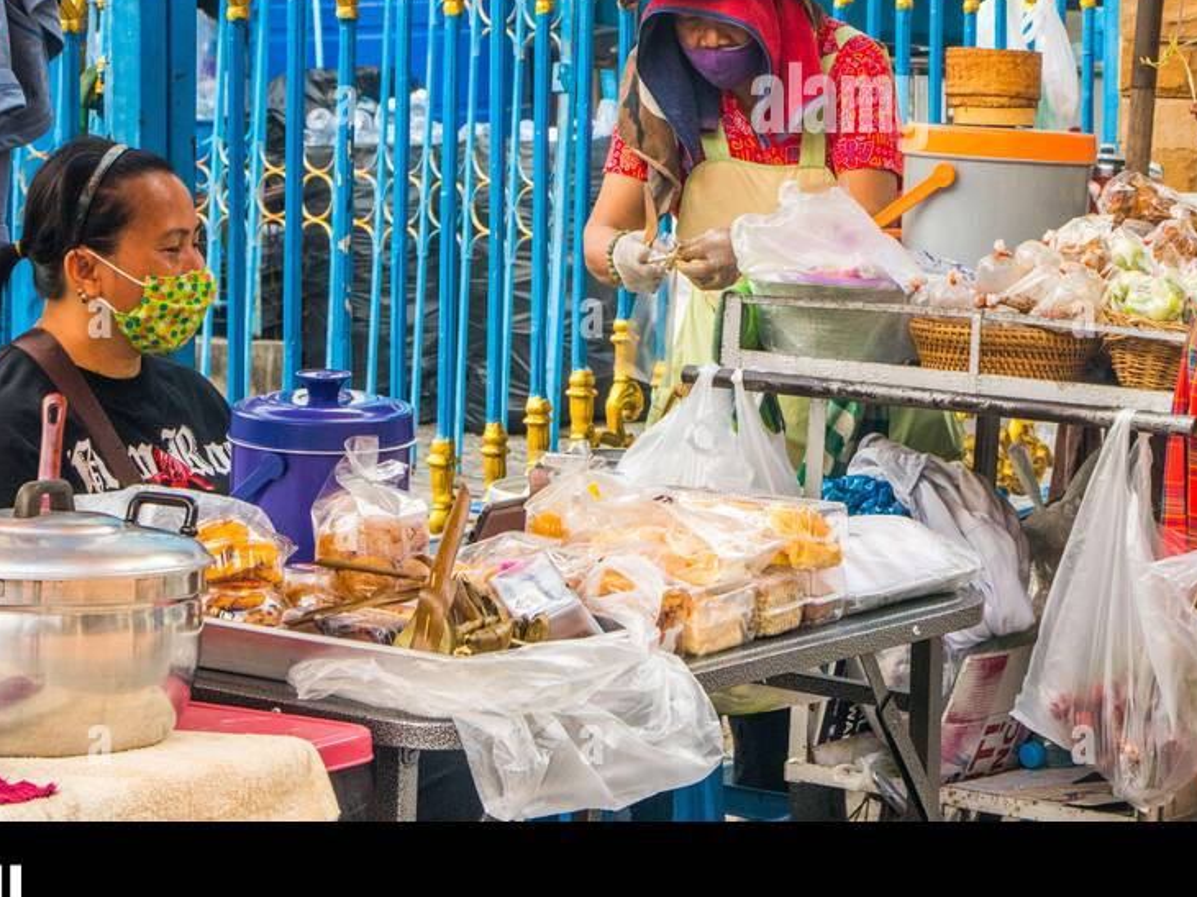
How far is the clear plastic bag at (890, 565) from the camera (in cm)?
389.6
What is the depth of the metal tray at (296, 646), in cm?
313.3
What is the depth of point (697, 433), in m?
4.523
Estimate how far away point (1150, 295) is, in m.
4.414
